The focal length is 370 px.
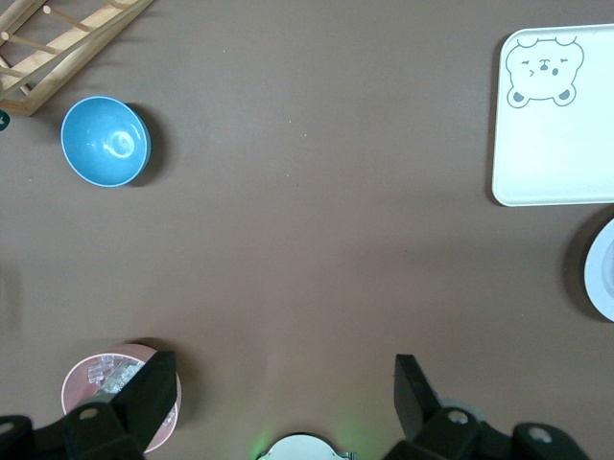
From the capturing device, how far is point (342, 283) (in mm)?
653

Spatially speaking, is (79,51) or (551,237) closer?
(79,51)

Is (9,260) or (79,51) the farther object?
(9,260)

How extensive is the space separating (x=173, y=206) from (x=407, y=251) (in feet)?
1.338

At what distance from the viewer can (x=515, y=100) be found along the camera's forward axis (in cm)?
57.9

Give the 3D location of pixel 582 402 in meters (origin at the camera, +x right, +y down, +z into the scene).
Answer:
(0.508, 0.313, 0.687)

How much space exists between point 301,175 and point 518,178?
1.164 feet

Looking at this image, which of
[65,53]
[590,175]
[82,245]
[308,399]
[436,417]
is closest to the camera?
[436,417]

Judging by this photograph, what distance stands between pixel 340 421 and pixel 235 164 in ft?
1.700

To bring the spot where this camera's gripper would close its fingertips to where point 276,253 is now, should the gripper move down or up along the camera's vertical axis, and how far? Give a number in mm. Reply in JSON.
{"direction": "up", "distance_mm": 29}

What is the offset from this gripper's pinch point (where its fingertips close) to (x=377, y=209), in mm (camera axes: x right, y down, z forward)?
(123, -104, 460)

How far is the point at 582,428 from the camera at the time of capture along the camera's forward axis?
69.9 centimetres

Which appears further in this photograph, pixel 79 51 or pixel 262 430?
pixel 262 430

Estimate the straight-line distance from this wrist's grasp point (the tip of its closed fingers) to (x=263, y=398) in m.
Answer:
0.603

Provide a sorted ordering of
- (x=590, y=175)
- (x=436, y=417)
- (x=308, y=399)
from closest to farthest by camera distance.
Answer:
(x=436, y=417) → (x=590, y=175) → (x=308, y=399)

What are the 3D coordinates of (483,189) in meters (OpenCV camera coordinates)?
(0.286, -0.074, 0.611)

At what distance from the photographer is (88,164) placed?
59.0 centimetres

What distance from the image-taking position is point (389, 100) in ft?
1.926

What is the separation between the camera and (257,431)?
72.3 centimetres

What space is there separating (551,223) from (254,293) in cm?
52.0

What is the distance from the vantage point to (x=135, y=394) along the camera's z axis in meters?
0.117

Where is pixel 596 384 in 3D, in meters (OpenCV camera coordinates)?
(0.527, 0.277, 0.679)

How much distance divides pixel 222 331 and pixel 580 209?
2.143ft

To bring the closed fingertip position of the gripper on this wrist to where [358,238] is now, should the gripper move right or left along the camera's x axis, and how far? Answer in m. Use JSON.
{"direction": "right", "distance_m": 0.093}

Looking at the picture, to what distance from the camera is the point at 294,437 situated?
2.345 ft

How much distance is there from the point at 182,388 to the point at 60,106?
54.2 centimetres

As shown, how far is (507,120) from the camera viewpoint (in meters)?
0.586
